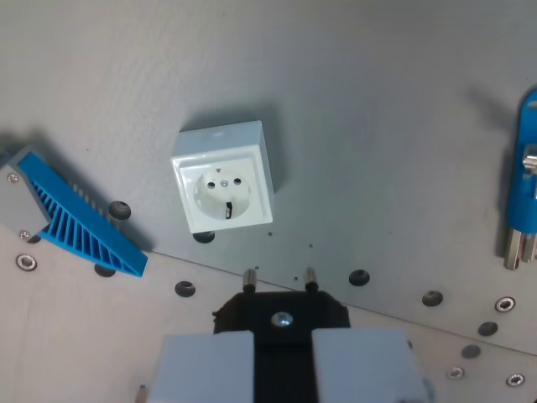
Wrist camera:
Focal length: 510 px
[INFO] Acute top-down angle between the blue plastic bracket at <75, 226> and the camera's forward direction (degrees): 42
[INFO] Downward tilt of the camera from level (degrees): 61
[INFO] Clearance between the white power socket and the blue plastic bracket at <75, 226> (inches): 3
